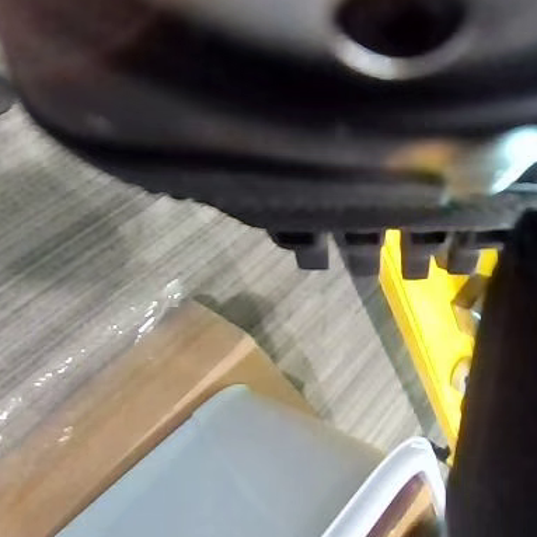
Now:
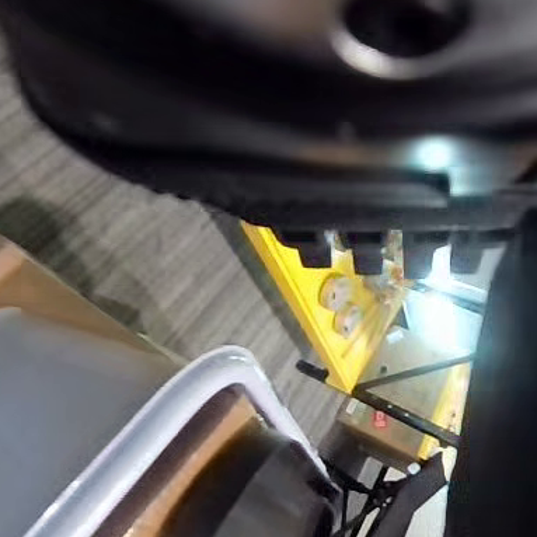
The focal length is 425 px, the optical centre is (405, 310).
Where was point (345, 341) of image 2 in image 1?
hidden
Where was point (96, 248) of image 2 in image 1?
[282, 331]
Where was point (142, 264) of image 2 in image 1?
[310, 343]
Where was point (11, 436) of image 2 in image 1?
[258, 495]
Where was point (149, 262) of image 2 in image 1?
[315, 342]
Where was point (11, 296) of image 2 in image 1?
[242, 376]
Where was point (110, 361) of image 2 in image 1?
[325, 440]
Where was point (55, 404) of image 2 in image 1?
[288, 472]
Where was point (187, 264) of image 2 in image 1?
[342, 343]
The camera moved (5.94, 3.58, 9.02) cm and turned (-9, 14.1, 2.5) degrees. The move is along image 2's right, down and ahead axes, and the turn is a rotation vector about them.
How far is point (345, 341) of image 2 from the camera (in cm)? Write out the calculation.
Match in image 1: hidden, so can't triangulate
Estimated depth ≈ 128.1 cm
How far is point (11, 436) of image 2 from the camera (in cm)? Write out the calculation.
Match in image 1: (258, 495)
Lens distortion: small
Without the rotation = (258, 495) rotated by (9, -14.1, -2.5) degrees = (148, 446)
Parallax in x = 148 - 11 = 137 px
Pixels from centre = 148 - 405 = -257 px
Depth = (focal length × move right - pixels from centre × move ahead) / parallax = (425 × 5.94 - (-257) × 9.02) / 137 = (2524.5 - (-2318.14)) / 137 = 4842.64 / 137 = 35.3 cm
